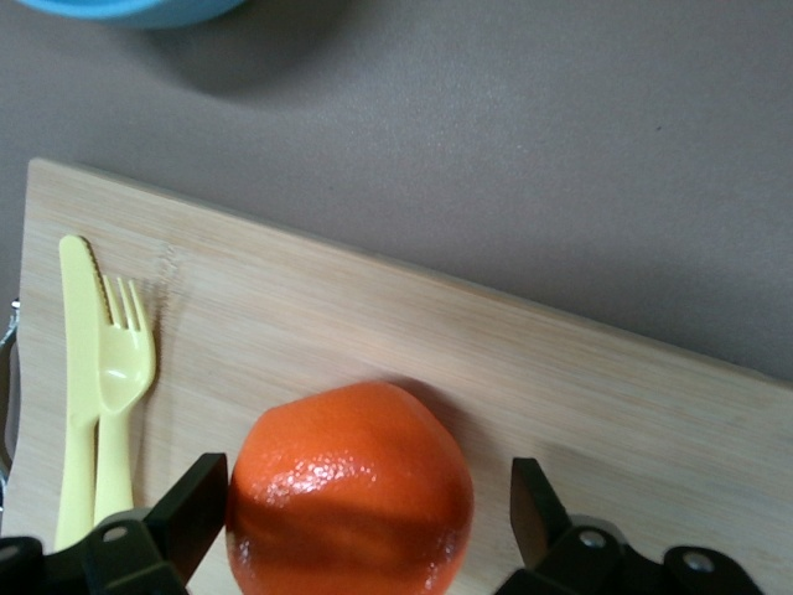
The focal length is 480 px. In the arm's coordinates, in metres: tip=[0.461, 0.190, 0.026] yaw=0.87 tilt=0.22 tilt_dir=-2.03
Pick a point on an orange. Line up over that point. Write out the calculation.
Orange: at (351, 495)
Where the gripper would land: (370, 484)
Offset right in the picture ≈ 0.005 m (measured in the arm's xy plane; from this camera angle, the point appears left of the landing spot)
Offset up in the picture ≈ 0.016 m (measured in the arm's xy plane; from this camera angle, the point appears below the landing spot)
Picture right, in the arm's axes = (cos(yaw), sin(yaw)) = (cos(0.87), sin(0.87)) = (0.645, 0.764)
Picture up, in the arm's axes = (-sin(yaw), cos(yaw)) = (-0.764, 0.645)
Move = offset right · picture right + offset up · picture up = 0.005 · (0.645, 0.764) + 0.016 · (-0.764, 0.645) = (-0.009, 0.014) m
Target = tip + move = (0.461, 0.190) + (-0.009, 0.014) = (0.452, 0.204) m
Distance to move = √((-0.009)² + 0.014²) = 0.017 m
Lined up already (within 0.02 m)? 0.017 < 0.02, so yes
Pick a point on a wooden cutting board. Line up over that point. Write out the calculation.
Wooden cutting board: at (662, 440)
Where the gripper would land: (370, 484)
Offset right in the picture ≈ 0.097 m
Offset up in the picture ≈ 0.014 m
Picture right, in the arm's axes = (cos(yaw), sin(yaw)) = (cos(0.87), sin(0.87)) = (0.645, 0.764)
Picture up, in the arm's axes = (-sin(yaw), cos(yaw)) = (-0.764, 0.645)
Move = offset right · picture right + offset up · picture up = 0.097 · (0.645, 0.764) + 0.014 · (-0.764, 0.645) = (0.052, 0.083) m
Target = tip + move = (0.461, 0.190) + (0.052, 0.083) = (0.513, 0.273) m
Distance to move = √(0.052² + 0.083²) = 0.098 m
Lined up already (within 0.02 m)? 0.098 ≥ 0.02, so no
